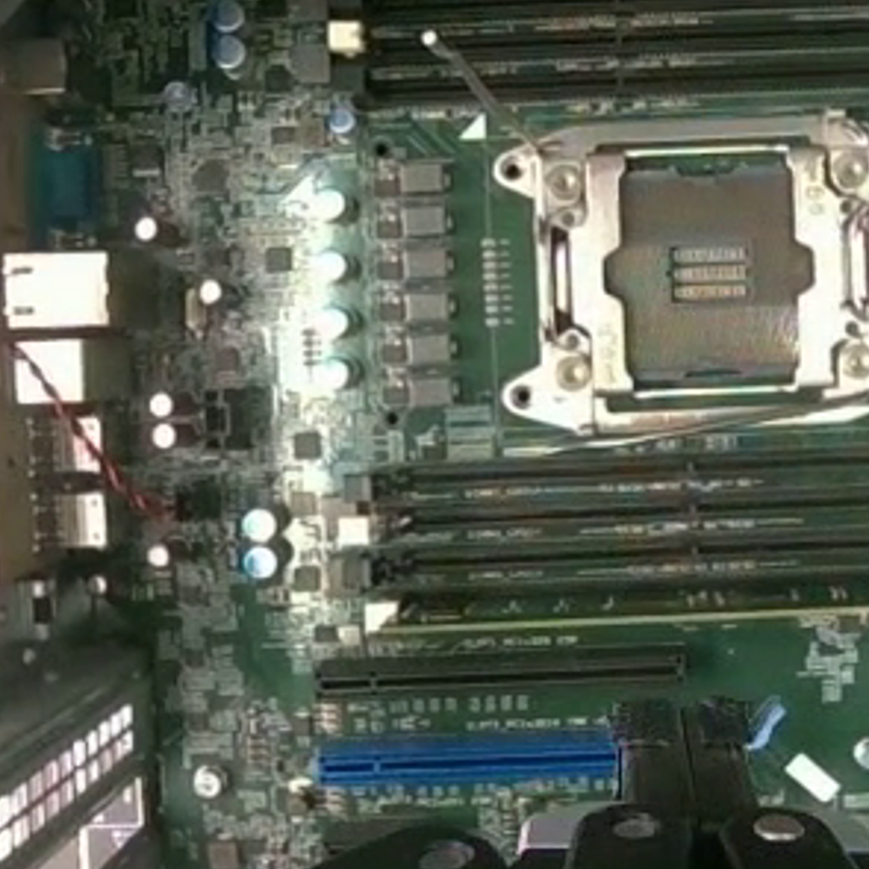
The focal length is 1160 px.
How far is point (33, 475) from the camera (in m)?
0.27
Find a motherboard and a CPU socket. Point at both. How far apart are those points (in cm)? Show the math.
Motherboard: at (628, 313), depth: about 28.7 cm
CPU socket: at (708, 251), depth: about 28.7 cm
Offset across the image: about 2.5 cm
Depth offset = 28.7 - 28.7 = 0.0 cm
Total distance = sqrt(offset across the image^2 + depth offset^2) = sqrt(2.5^2 + 0.0^2) = 2.5 cm
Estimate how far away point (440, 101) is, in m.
0.29
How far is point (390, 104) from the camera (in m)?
0.29
